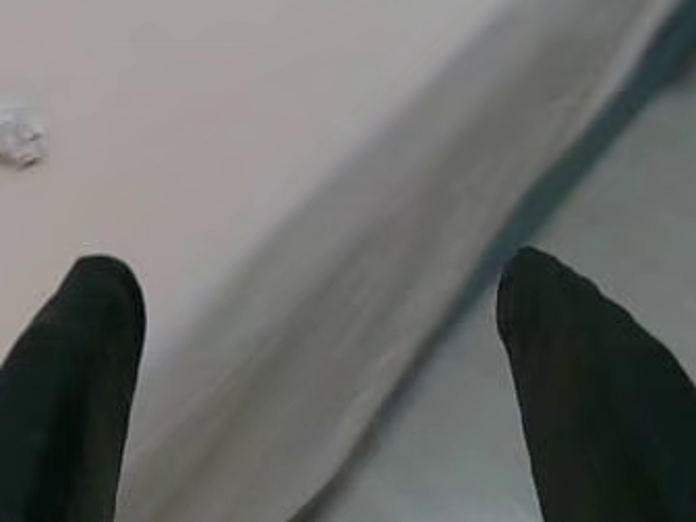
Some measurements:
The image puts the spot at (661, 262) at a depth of 884 mm.
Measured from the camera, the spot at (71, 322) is 83 mm away.
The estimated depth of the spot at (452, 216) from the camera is 527 mm.
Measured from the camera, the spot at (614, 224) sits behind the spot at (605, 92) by 275 mm.
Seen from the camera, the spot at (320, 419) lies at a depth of 532 mm.
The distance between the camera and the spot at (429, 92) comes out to 454 mm.
